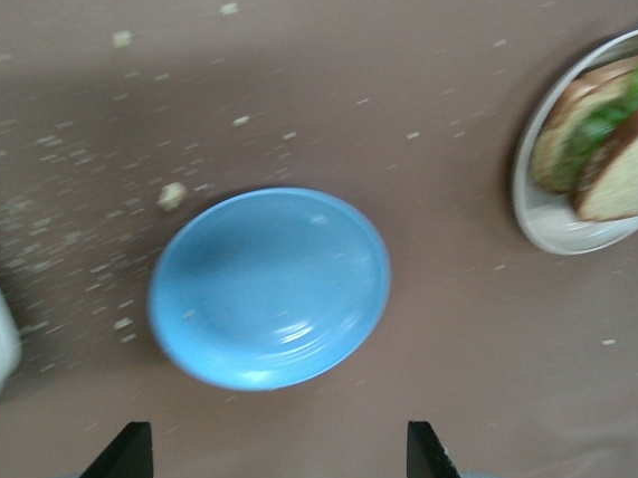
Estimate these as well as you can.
Question: Would the sandwich seen at <609, 151> remain out ahead of the end effector after it moves 300 millimetres forward? Reply YES or NO.
Answer: NO

Question: Left of the end effector or right of it, where's the sandwich seen at <609, 151>?
Answer: right

Question: The beige plate seen at <552, 228>: left or right of the hand?
Answer: right

Question: Tell me the along-axis distance from the gripper's tips to the beige plate seen at <552, 228>. In millimeters, please. Digits only.
Answer: 257

